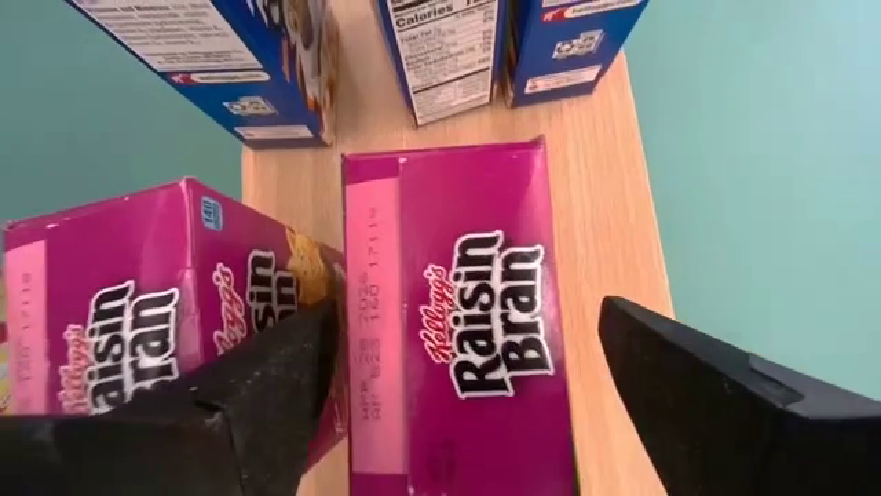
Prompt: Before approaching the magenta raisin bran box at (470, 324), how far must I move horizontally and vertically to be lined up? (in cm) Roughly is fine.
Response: Left: 0 centimetres, then up: 1 centimetre.

